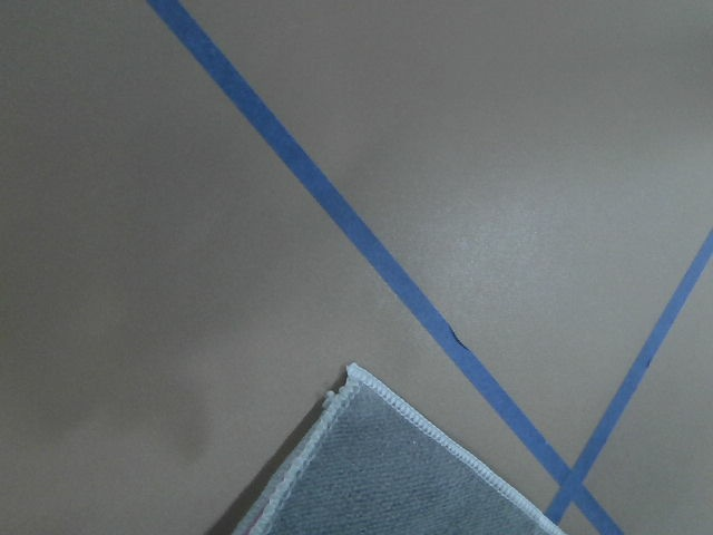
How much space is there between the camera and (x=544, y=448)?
9.91 inches

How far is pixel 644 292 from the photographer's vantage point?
0.291 m

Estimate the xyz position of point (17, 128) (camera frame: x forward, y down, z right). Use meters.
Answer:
(0.173, -0.047, -0.114)

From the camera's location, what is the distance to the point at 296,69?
8.52 inches

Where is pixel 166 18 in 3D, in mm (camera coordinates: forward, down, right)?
(196, -96, -72)

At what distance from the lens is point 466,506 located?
0.749 ft

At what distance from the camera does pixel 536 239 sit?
26.1 cm

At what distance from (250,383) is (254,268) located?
0.145ft

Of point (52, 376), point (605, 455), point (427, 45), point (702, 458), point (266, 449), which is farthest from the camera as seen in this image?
point (702, 458)

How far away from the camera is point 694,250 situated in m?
0.313

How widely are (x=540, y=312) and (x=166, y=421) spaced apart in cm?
17.9

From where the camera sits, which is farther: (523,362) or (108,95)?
(523,362)

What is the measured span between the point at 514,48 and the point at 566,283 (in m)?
0.125

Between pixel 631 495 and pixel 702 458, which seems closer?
pixel 631 495

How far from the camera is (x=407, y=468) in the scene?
218 millimetres

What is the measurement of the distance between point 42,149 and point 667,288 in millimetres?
318

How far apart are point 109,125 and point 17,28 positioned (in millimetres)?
42

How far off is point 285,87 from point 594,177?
175mm

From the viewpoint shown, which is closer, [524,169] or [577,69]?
[524,169]

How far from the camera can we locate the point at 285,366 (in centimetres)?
20.3

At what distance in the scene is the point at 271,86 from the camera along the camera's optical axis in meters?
0.211

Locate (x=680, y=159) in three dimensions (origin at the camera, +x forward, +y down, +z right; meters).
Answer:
(0.315, -0.067, 0.198)

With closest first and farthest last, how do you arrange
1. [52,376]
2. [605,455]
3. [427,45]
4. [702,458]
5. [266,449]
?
1. [52,376]
2. [266,449]
3. [427,45]
4. [605,455]
5. [702,458]
